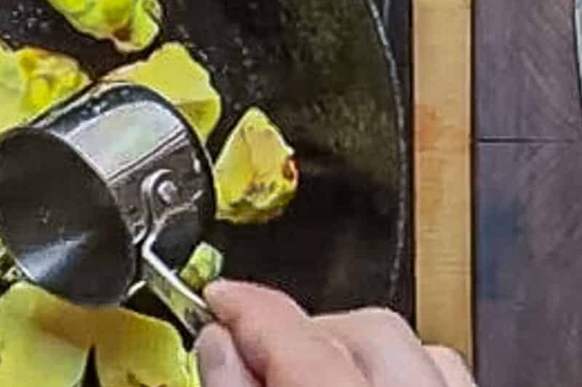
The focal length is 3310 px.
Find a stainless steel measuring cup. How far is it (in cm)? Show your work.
Location: (105, 199)
Edges: (20, 127), (209, 314)
Size in the image = sqrt((209 - 20)^2 + (314 - 127)^2) = 266 px
True size: about 7.5 cm
Depth = focal length * true size / size in the image = 3310 * 7.5 / 266 = 93.3 cm
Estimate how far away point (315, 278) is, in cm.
97.2
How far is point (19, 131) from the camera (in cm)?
93.0
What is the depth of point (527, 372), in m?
0.984
